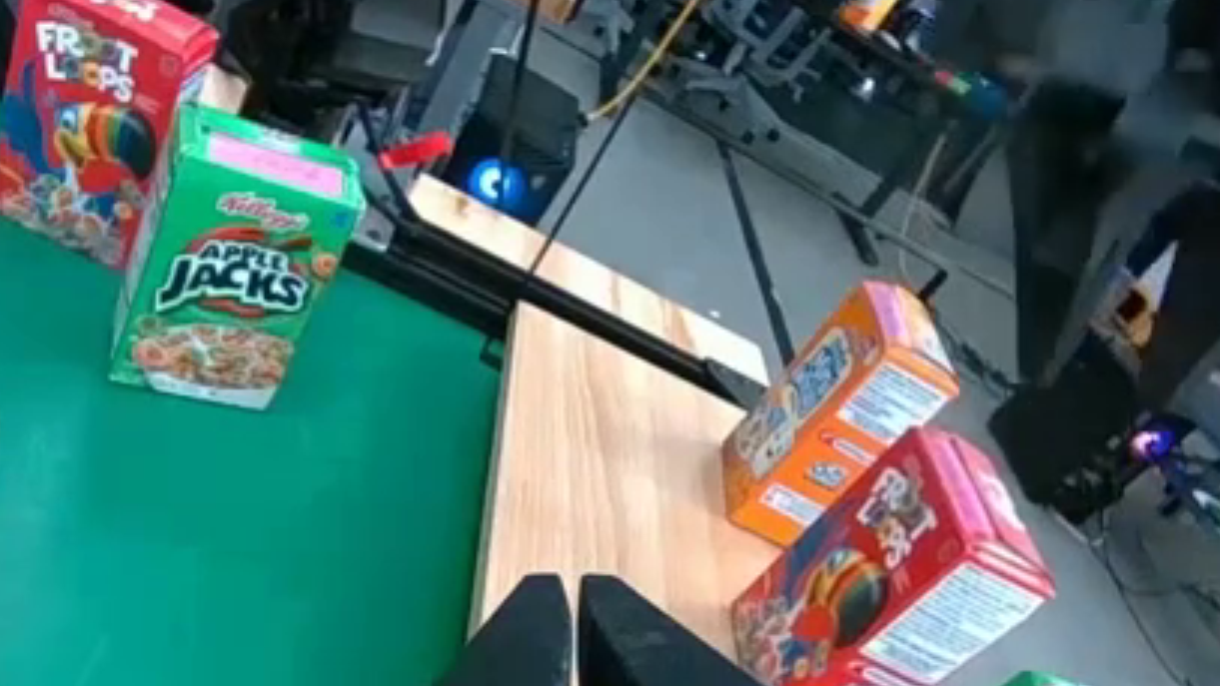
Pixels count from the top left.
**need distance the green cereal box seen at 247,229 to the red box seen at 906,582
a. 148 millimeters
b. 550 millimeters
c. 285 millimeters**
c

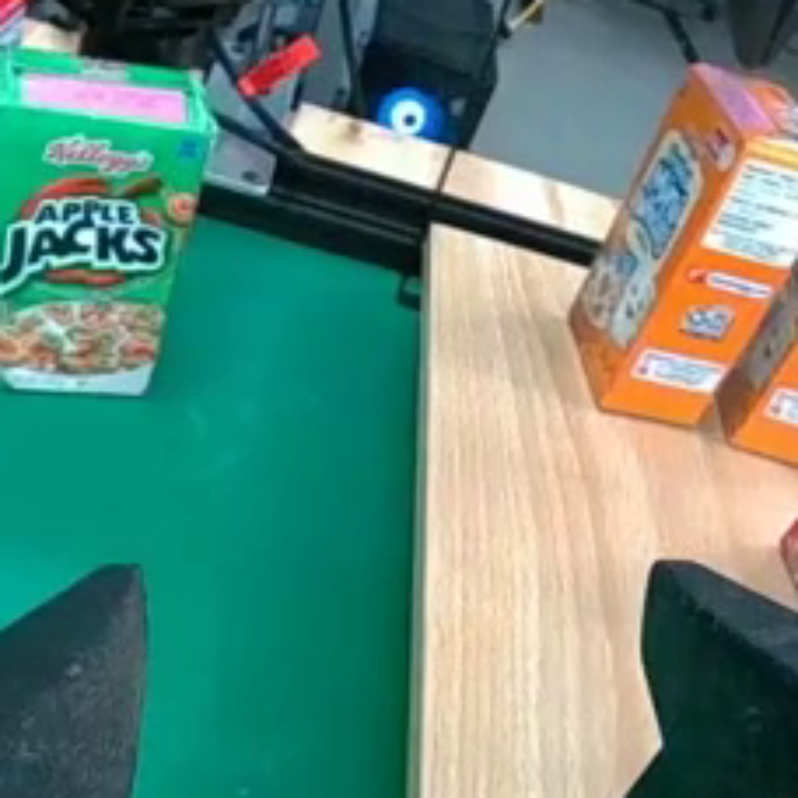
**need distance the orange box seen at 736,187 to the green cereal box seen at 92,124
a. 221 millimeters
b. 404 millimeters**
a

